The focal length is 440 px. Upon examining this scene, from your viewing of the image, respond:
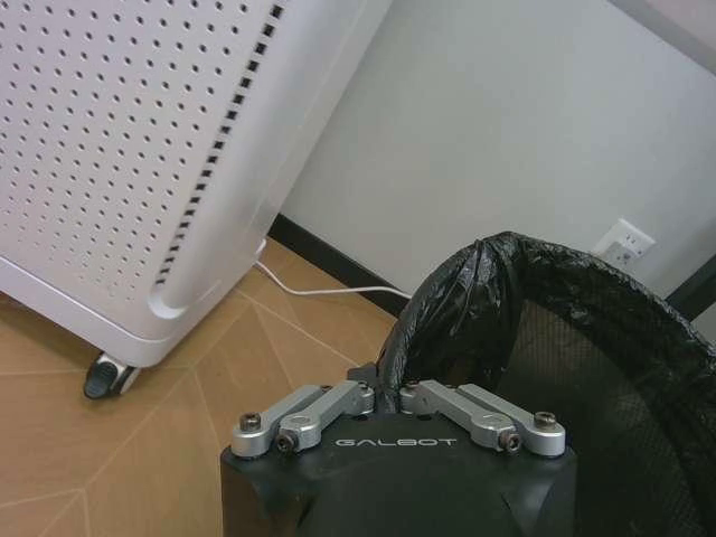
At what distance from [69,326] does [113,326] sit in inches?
2.02

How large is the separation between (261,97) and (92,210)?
0.196 meters

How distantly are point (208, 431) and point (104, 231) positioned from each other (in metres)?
0.263

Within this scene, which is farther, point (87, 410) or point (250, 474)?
point (87, 410)

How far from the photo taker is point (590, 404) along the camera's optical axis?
26.2 centimetres

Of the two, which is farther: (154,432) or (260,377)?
(260,377)

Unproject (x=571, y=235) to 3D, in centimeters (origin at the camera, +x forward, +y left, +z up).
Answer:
(87.0, -42.1, 7.7)

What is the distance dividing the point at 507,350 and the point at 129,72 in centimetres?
35.4

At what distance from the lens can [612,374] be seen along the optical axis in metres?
0.264

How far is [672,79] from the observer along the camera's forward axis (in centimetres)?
74.0

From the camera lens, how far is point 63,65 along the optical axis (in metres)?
0.360

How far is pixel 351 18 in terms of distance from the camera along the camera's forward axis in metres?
0.407

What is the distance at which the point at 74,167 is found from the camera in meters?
0.395

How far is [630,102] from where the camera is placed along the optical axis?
763 mm

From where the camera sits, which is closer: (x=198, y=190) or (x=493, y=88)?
(x=198, y=190)

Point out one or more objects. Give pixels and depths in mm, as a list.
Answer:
- purifier [134,147]: 378 mm
- bin [583,336]: 263 mm
- parquet [145,426]: 492 mm

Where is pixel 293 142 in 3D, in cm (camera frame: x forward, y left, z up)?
(48.9, 7.2, 14.6)

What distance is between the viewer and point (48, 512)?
1.266 feet
